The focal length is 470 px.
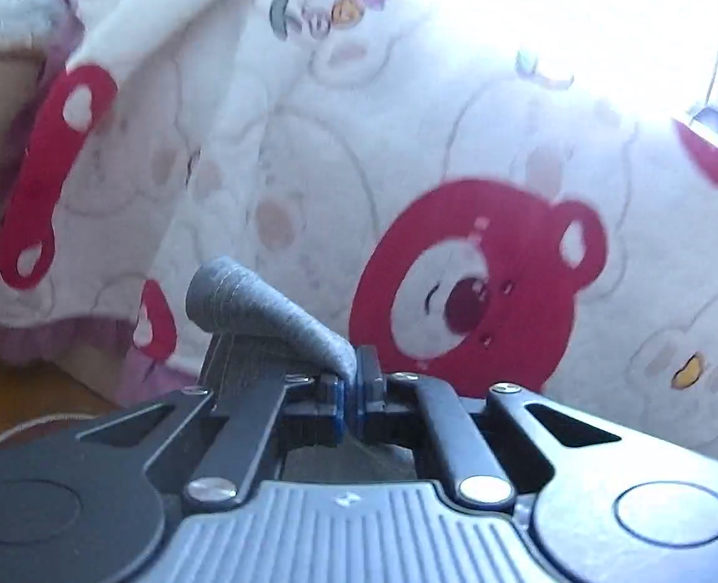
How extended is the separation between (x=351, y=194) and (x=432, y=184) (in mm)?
73

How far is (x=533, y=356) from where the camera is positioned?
43.5 centimetres

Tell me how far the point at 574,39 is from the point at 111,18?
99.4 cm

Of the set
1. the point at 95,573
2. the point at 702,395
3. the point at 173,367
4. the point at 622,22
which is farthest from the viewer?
the point at 622,22

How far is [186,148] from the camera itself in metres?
0.392

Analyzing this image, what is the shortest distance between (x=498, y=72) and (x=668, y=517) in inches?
16.74

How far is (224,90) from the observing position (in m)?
0.385

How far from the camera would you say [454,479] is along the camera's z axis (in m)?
0.065

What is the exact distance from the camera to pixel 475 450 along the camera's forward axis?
0.075m

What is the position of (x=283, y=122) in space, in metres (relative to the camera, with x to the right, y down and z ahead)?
(-0.067, -0.151, 0.399)

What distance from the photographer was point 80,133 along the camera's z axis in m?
0.391

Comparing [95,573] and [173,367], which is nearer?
[95,573]

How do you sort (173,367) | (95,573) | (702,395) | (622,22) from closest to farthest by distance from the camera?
1. (95,573)
2. (173,367)
3. (702,395)
4. (622,22)

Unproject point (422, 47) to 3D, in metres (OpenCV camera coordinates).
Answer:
(0.060, -0.224, 0.391)

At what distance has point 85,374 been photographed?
1.634 feet

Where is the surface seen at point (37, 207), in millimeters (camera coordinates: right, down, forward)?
(-335, -81, 402)

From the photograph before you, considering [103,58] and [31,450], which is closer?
[31,450]

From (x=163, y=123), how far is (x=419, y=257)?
27.0cm

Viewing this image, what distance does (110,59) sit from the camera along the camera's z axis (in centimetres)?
37.3

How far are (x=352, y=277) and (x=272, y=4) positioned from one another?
10.74 inches

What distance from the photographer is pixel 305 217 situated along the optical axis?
1.367 feet

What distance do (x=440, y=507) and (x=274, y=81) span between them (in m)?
0.405

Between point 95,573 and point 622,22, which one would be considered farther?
point 622,22
